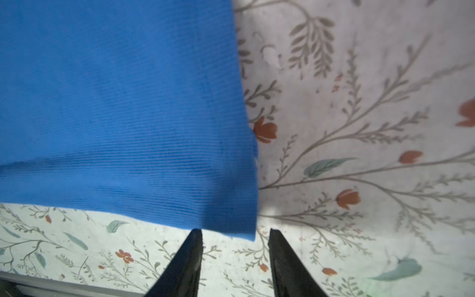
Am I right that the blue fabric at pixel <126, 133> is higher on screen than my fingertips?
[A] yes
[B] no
A
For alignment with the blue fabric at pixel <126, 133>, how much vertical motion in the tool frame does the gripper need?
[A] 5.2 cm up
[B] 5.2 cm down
A
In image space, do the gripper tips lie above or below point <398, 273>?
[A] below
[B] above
B
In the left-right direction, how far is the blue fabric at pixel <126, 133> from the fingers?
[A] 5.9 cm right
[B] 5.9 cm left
B
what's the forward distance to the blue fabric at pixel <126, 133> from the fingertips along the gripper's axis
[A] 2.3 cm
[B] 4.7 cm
A
